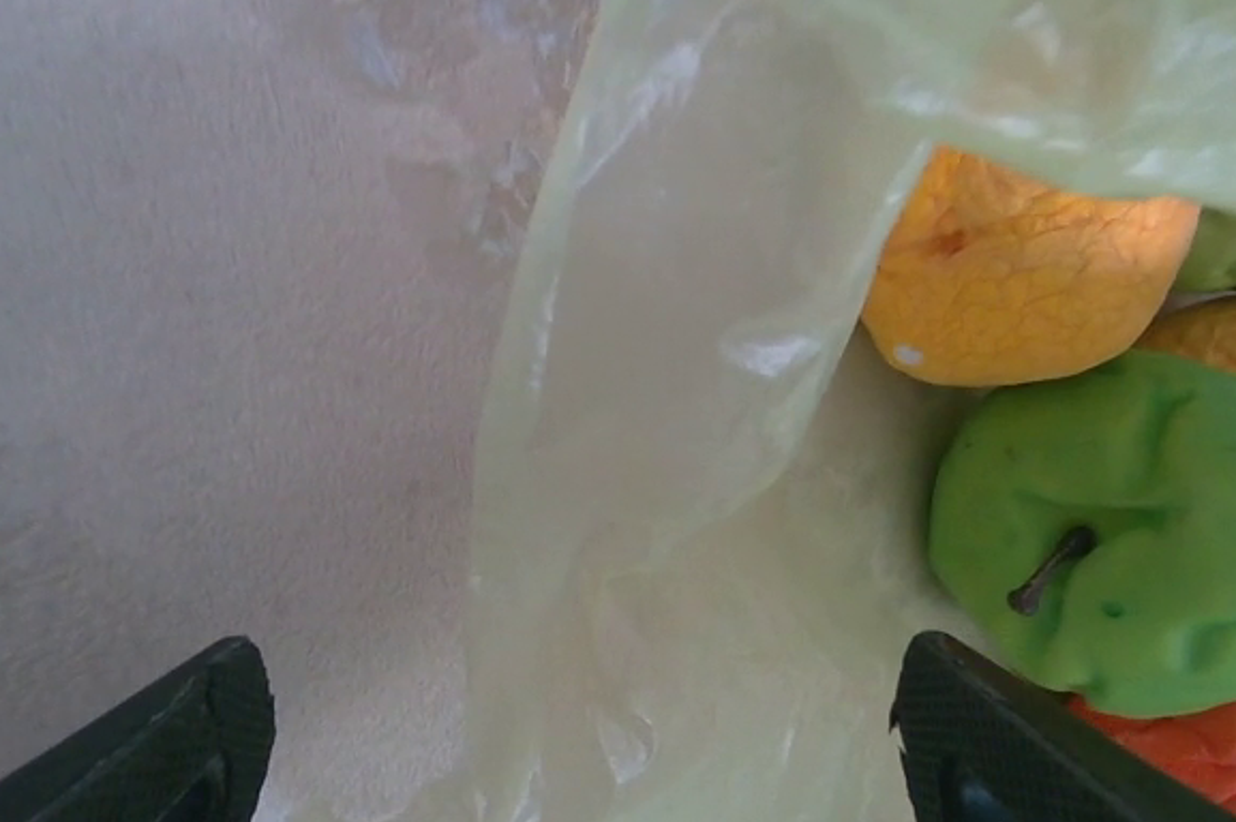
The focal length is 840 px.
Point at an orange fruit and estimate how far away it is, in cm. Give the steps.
Position in the image: (1012, 277)
Edges: (1004, 384), (1047, 188)
Apparent size = √((1047 − 1004)² + (384 − 188)²) = 201 px
True size ≈ 3.8 cm
Depth = focal length × true size ÷ apparent size = 840 × 3.8 ÷ 201 = 15.9 cm
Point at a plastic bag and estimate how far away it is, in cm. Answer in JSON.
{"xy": [701, 591], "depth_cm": 15.6}
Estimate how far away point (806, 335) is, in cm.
17.3
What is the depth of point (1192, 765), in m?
0.164
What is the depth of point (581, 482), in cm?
14.7
